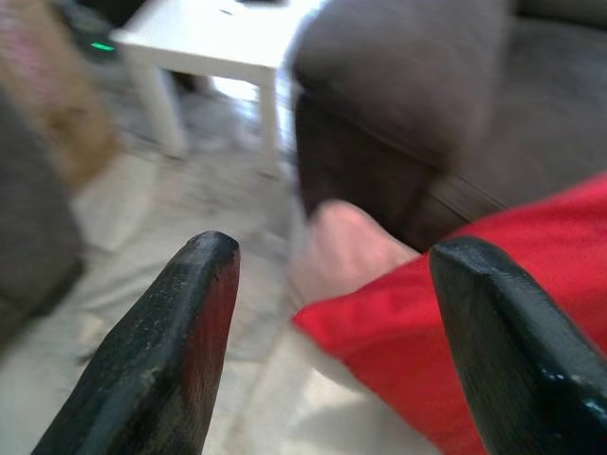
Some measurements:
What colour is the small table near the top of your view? The small table is white.
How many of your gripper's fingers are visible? Two fingers.
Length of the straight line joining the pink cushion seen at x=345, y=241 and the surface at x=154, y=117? 616 mm.
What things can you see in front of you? I can see a red cloth, a pale pink item behind it, a dark grey sofa, a small white table, a brown box-like object and a light-coloured floor covering.
